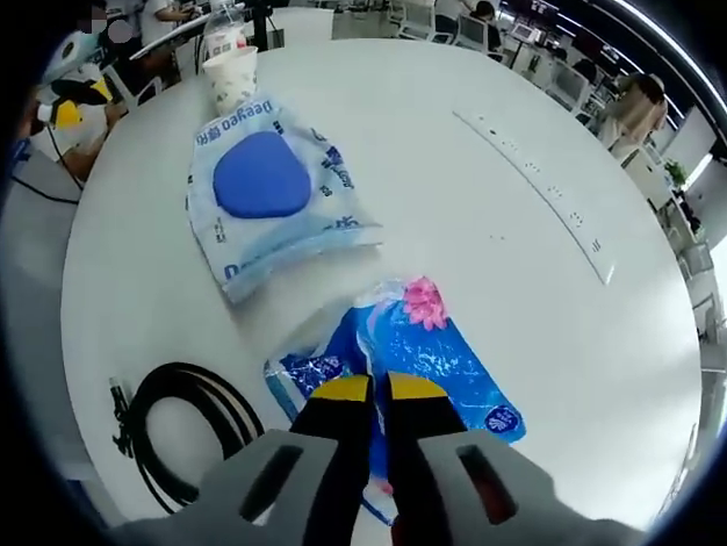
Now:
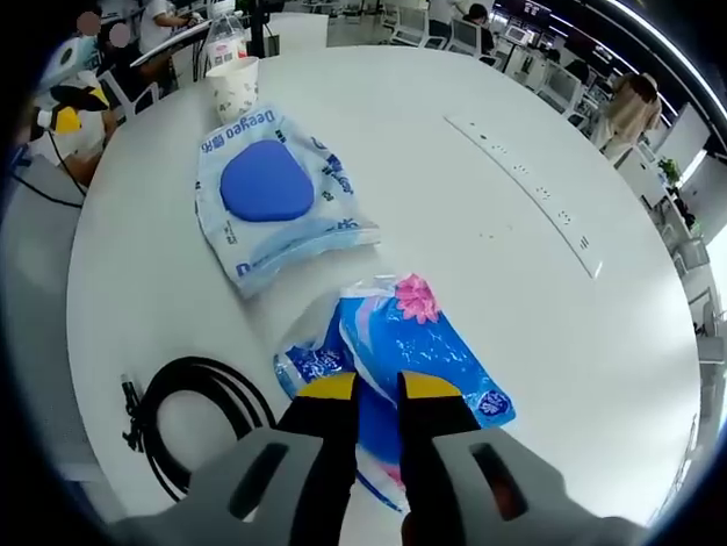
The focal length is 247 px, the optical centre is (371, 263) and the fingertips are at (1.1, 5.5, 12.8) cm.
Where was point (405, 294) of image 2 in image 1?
[414, 297]
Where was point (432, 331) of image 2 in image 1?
[439, 338]
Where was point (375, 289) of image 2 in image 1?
[387, 293]
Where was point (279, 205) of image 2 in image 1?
[273, 200]
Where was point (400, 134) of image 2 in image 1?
[405, 127]
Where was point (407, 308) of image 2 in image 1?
[413, 312]
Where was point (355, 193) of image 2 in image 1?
[356, 188]
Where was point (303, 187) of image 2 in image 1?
[300, 181]
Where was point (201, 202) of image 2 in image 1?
[192, 198]
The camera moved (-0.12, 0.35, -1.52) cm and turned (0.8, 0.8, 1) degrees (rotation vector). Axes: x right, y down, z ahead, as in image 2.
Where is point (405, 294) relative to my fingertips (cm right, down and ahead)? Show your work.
Same point in image 1: (414, 297)
Lens distortion: small
Corrected for the turn = (414, 297) rotated by (-0.8, -0.8, -1) degrees = (411, 300)
Shift in x = 411 - 405 = 6 px, too small to triangulate
Depth ≈ 14.7 cm
Right of the camera = (x - centre x) × depth / focal length = (405 - 371) × 14.7 / 247 = 2.0 cm
Down from the camera = (y - centre y) × depth / focal length = (294 - 263) × 14.7 / 247 = 1.8 cm
From the fingertips = (right, down, depth) - fingertips = (2.0, 1.8, 14.7) - (1.1, 5.5, 12.8) = (0.9, -3.7, 1.9) cm
Between the fingers? no
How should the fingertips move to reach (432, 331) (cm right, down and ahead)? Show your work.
Same point in image 1: (439, 338)
Lens distortion: too large to triangulate
Depth ≈ 14.7 cm
Right of the camera ≈ 3.8 cm
Down from the camera ≈ 4.3 cm
From the fingertips = (right, down, depth) - fingertips = (3.8, 4.3, 14.7) - (1.1, 5.5, 12.8) = (2.7, -1.2, 1.9) cm
Between the fingers? no
